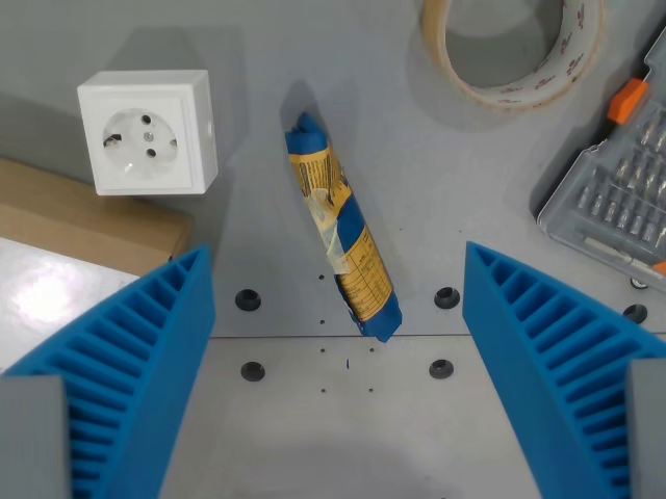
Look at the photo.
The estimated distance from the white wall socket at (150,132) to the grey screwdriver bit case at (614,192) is 28.1 centimetres.
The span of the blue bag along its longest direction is 15.1 centimetres.
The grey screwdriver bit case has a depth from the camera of 39.1 centimetres.
